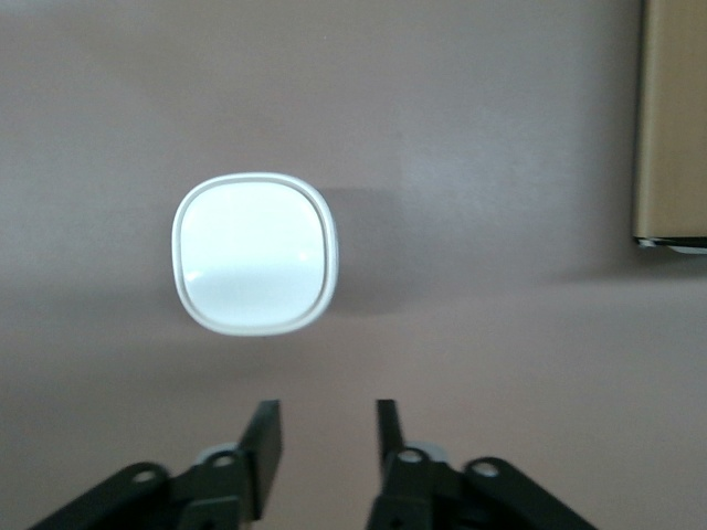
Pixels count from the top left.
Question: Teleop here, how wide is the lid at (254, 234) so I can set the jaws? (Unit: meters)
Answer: 0.128 m.

